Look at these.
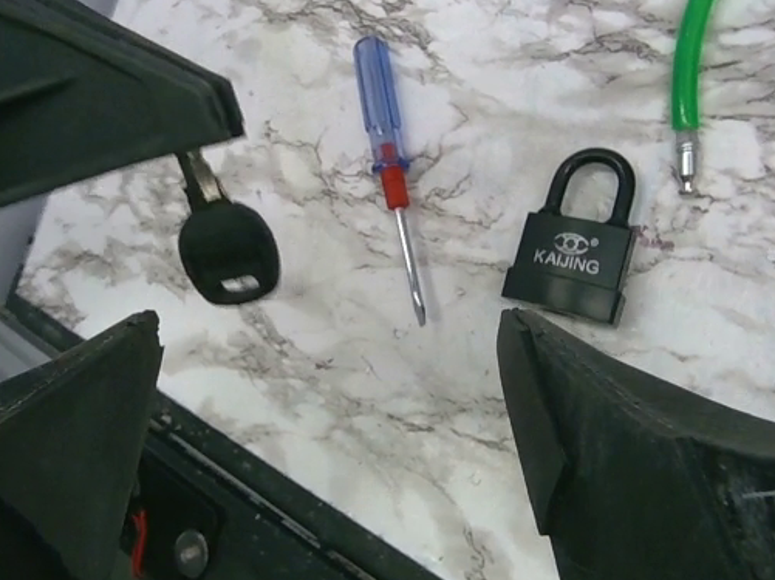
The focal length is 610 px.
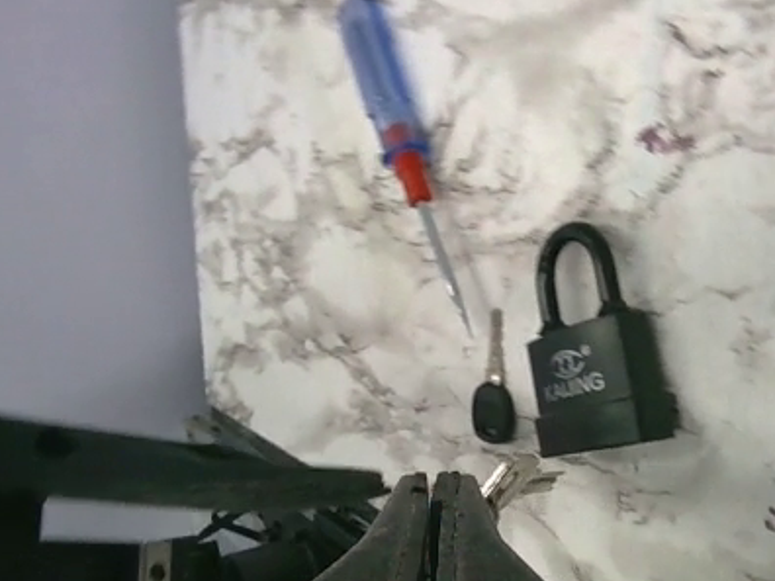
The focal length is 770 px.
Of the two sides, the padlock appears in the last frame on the right.
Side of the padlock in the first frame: right.
